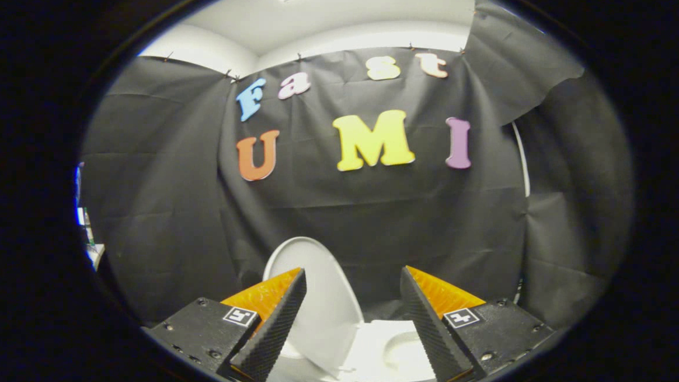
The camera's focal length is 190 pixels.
closer to camera (the spot at pixel (302, 127) vs the spot at pixel (474, 210)): The spot at pixel (474, 210)
the spot at pixel (463, 90) ↔ the black cloth wall at (387, 218) distance: 98.7 cm
depth of the black cloth wall at (387, 218): 93.3 cm
the spot at pixel (493, 298) z-depth: 62.7 cm
straight-line distance the spot at pixel (445, 171) to the spot at pixel (302, 127): 84.4 cm
Euclidean distance the spot at pixel (442, 257) to the spot at pixel (474, 210): 34.8 cm
depth at the spot at pixel (445, 171): 84.7 cm
the spot at pixel (442, 257) z distance from camera: 86.1 cm
